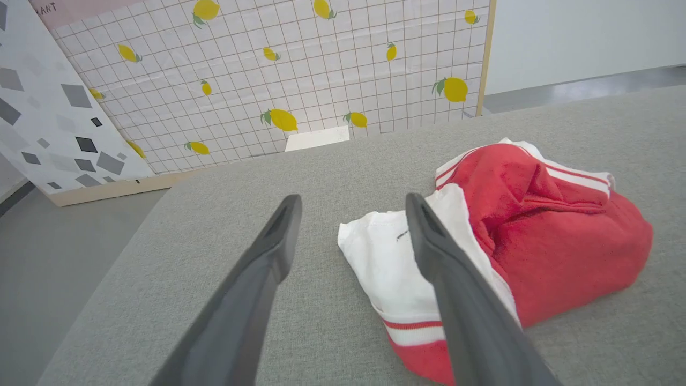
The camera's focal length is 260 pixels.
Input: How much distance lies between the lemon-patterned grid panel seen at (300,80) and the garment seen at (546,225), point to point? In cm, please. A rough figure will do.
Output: Roughly 80 cm
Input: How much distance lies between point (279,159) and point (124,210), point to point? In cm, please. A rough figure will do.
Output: Roughly 103 cm
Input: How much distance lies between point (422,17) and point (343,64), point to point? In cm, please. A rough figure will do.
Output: Roughly 25 cm
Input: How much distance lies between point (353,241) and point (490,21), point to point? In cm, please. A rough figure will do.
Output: Roughly 85 cm
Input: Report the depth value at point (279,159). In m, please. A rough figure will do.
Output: Roughly 0.42 m
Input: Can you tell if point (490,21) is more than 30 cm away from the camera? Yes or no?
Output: Yes
